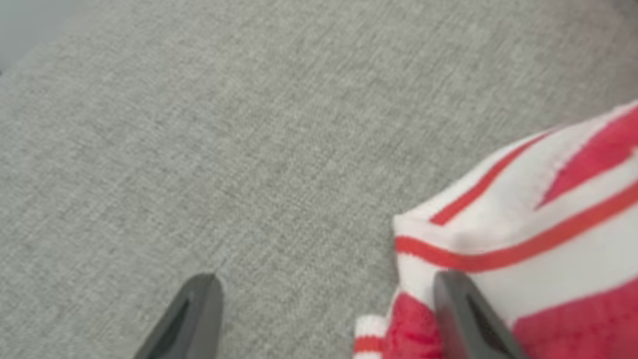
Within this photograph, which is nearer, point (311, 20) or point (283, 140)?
point (283, 140)

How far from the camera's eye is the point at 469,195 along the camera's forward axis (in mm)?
112

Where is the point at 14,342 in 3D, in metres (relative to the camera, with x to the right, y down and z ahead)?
(-0.067, 0.036, 0.116)

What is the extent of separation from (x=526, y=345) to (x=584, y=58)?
0.08 m

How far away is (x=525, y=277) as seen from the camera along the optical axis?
0.300 ft

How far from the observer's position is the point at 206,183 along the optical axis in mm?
131

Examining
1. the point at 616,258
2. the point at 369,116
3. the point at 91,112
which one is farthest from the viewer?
the point at 91,112

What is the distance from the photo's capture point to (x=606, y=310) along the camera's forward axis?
0.08 metres

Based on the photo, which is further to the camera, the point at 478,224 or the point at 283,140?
the point at 283,140

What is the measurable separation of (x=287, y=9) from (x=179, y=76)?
0.124ft

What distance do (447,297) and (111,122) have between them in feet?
0.35

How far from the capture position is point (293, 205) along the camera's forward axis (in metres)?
0.12

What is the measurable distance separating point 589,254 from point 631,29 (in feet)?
0.26

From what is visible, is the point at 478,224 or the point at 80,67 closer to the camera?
the point at 478,224

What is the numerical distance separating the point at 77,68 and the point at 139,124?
39 millimetres

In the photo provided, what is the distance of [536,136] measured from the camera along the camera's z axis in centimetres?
11.8

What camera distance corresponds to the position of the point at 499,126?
4.93 inches

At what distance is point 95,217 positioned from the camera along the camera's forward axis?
13.2cm

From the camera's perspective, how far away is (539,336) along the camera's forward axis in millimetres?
84

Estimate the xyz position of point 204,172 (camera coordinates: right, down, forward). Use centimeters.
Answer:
(-2.8, -0.1, 13.4)

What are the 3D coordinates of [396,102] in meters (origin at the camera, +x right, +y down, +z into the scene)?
(0.019, -0.019, 0.135)

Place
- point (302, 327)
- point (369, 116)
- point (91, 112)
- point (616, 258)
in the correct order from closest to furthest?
point (616, 258)
point (302, 327)
point (369, 116)
point (91, 112)

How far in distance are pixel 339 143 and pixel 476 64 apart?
0.04 m
